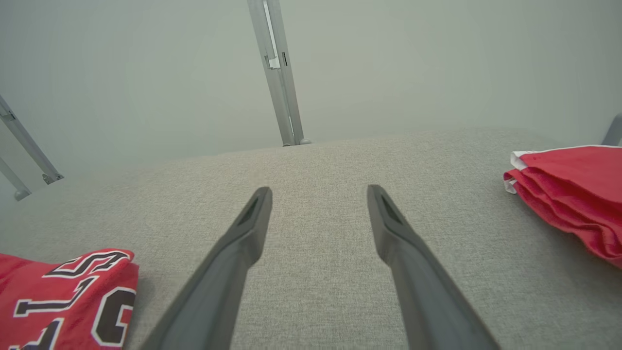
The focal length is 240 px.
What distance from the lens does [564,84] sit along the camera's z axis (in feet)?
2.019

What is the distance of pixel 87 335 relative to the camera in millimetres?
164

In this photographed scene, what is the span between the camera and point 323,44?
25.46 inches

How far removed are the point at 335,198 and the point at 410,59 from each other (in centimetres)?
54.3

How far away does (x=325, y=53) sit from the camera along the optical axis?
656 millimetres

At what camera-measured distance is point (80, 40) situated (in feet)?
2.174

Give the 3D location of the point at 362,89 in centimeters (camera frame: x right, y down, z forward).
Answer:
(15.8, -24.1, 69.2)

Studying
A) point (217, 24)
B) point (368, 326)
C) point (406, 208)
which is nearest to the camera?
point (368, 326)

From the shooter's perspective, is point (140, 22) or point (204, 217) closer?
point (204, 217)

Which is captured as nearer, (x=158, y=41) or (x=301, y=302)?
(x=301, y=302)

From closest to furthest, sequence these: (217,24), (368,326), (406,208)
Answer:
(368,326), (406,208), (217,24)

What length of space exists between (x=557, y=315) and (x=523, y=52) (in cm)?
71.7

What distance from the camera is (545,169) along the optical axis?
210 mm

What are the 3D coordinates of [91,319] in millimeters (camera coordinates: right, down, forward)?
(-159, 108, 169)

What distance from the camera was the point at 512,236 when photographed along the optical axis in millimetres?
209

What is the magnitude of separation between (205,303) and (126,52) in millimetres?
876

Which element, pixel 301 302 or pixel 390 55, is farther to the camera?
pixel 390 55

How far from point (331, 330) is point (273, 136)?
0.663 meters

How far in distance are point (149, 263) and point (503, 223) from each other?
35.8 cm

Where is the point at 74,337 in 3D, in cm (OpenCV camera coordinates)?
(-16.3, 11.5, 15.8)

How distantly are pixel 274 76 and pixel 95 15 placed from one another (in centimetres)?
51.1

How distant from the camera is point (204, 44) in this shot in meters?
0.658

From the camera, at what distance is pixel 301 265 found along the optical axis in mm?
218
